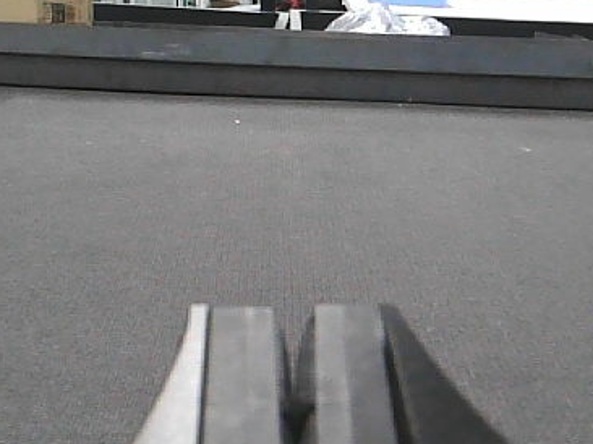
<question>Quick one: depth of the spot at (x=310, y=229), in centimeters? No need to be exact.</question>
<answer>60cm</answer>
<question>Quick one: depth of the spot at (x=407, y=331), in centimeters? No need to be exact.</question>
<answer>11cm</answer>
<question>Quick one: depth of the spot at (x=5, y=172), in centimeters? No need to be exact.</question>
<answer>69cm</answer>
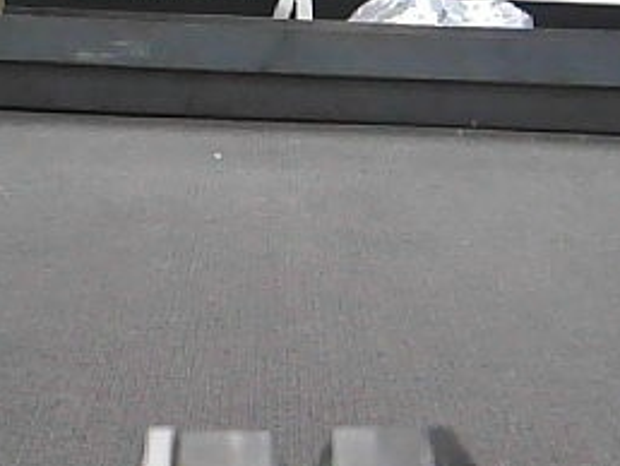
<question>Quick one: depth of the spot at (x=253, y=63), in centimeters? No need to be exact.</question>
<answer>97cm</answer>
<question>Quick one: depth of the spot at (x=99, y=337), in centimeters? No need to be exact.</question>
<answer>56cm</answer>
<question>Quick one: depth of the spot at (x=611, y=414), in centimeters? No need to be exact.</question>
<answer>51cm</answer>
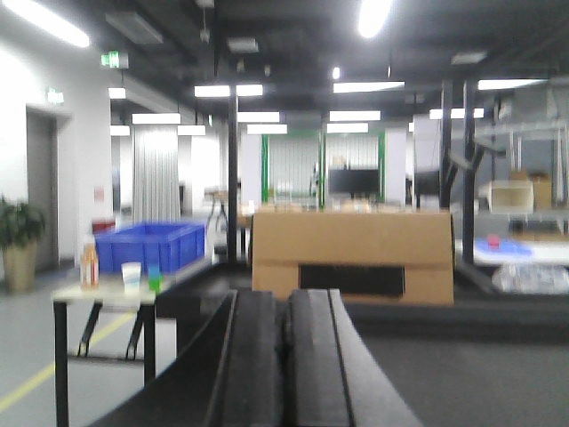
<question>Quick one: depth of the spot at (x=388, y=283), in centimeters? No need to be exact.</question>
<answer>105cm</answer>
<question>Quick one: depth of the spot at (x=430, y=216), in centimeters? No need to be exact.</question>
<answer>103cm</answer>
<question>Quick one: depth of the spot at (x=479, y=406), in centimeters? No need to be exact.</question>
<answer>70cm</answer>
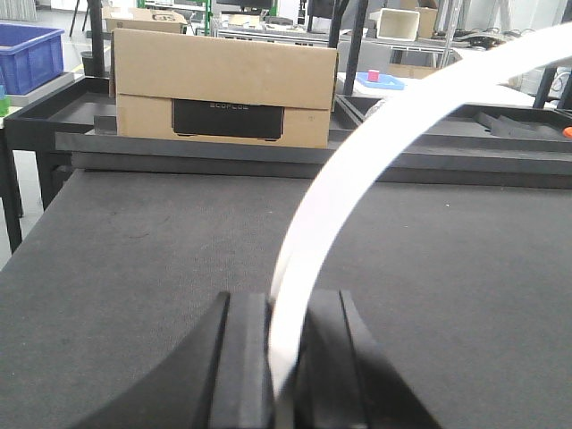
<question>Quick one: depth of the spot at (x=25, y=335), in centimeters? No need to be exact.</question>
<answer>53cm</answer>
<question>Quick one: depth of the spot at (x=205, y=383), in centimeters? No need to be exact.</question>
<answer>7cm</answer>
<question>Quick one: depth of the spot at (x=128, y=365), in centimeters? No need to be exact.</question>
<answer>50cm</answer>
